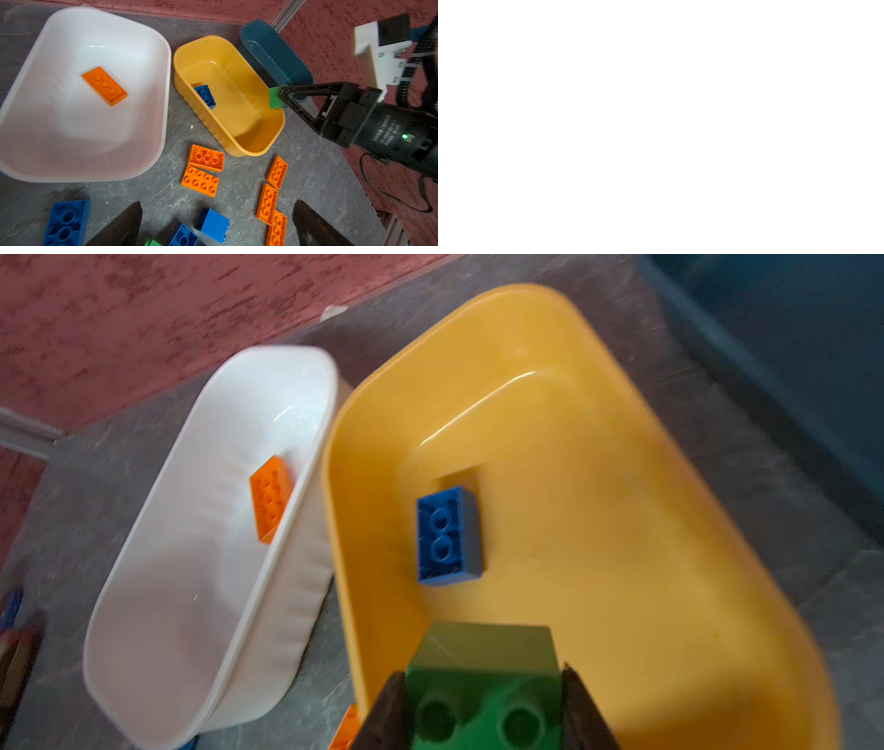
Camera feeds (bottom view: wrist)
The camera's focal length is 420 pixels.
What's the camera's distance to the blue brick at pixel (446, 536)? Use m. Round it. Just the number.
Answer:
0.24
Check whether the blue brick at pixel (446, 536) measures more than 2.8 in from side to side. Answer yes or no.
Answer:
no
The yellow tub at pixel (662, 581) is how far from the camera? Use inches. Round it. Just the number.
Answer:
8
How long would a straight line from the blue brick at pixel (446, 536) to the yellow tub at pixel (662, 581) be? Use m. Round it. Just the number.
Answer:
0.11
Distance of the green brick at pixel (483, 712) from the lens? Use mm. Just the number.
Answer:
84
